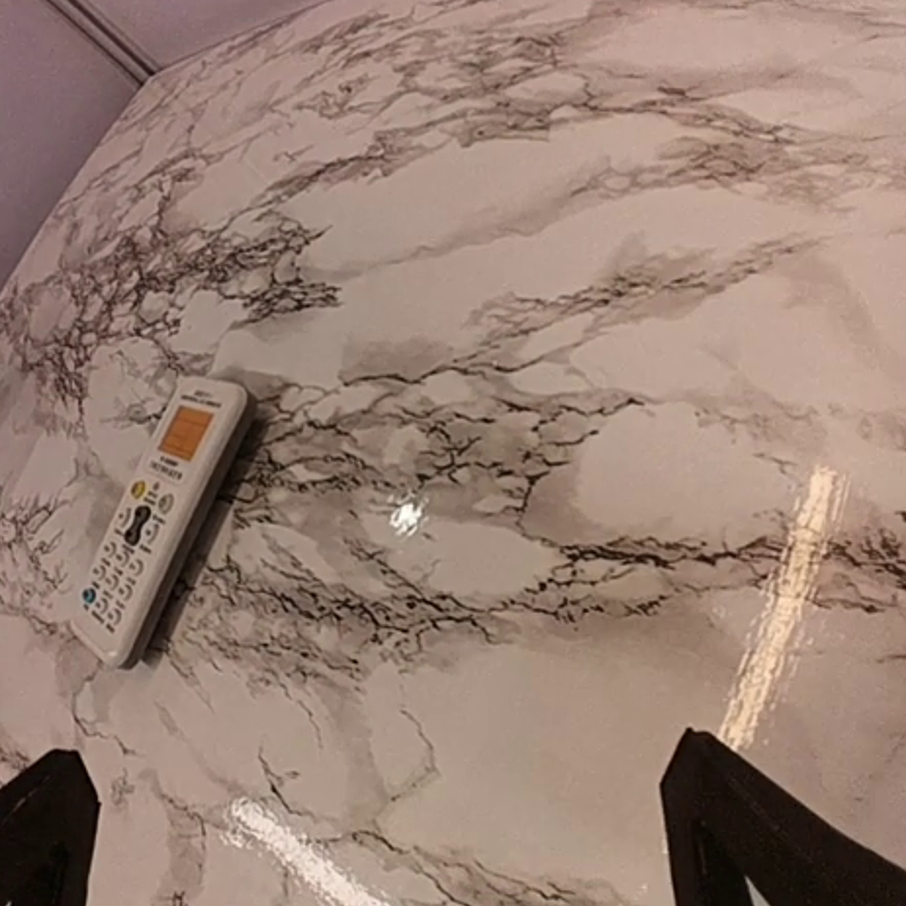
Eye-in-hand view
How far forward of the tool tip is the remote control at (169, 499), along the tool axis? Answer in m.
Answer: 0.172 metres
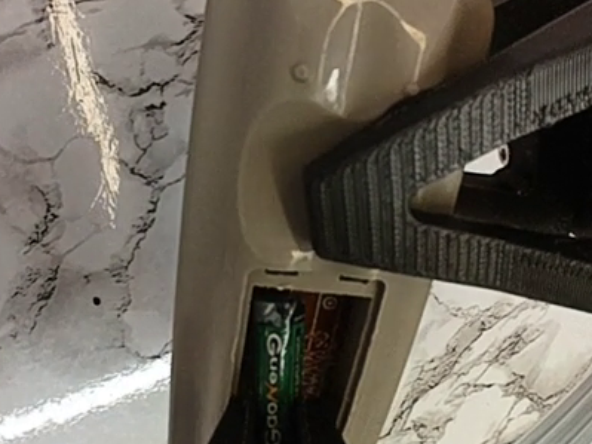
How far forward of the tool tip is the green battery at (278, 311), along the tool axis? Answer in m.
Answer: 0.006 metres
